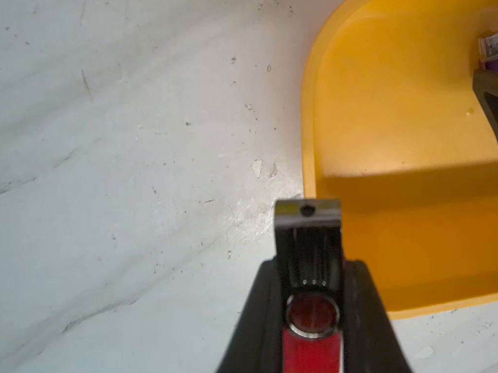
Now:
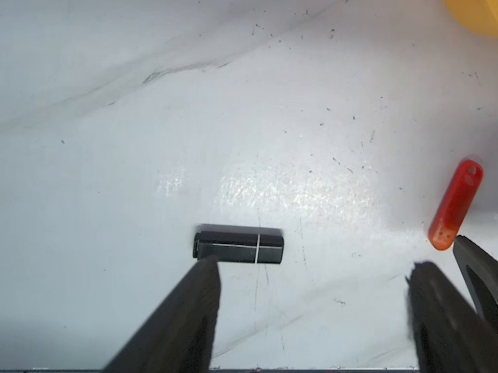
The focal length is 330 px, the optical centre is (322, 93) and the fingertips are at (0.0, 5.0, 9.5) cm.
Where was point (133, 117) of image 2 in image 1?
[61, 359]
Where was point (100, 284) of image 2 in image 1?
out of view
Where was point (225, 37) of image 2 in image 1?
[131, 279]
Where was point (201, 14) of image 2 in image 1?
[102, 269]
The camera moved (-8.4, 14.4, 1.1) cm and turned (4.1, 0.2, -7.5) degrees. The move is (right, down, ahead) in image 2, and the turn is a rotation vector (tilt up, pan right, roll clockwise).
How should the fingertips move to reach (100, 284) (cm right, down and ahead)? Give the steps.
In image 1: out of view, so can't triangulate
Estimated depth ≈ 20.9 cm
Right of the camera ≈ -14.1 cm
Down from the camera ≈ 11.4 cm
From the fingertips = (right, down, depth) − fingertips = (-14.1, 11.4, 20.9) − (0.0, 5.0, 9.5) = (-14.1, 6.4, 11.4) cm
Between the fingers? no
